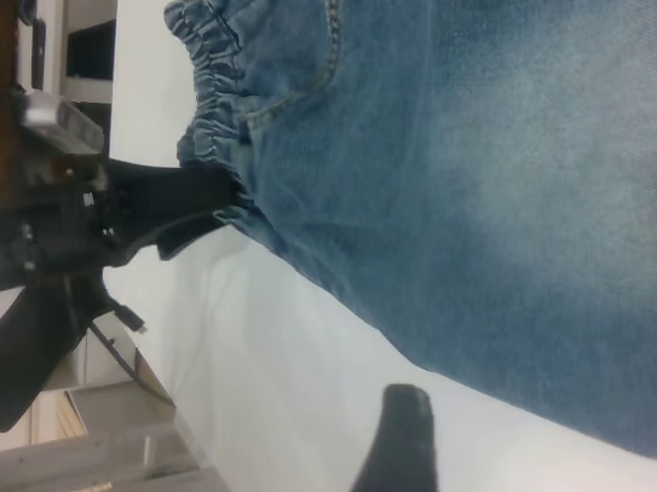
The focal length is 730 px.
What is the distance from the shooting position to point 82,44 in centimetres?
161.2

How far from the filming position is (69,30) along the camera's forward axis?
5.202 ft

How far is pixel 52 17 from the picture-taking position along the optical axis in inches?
61.26

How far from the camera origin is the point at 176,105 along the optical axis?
0.653 metres
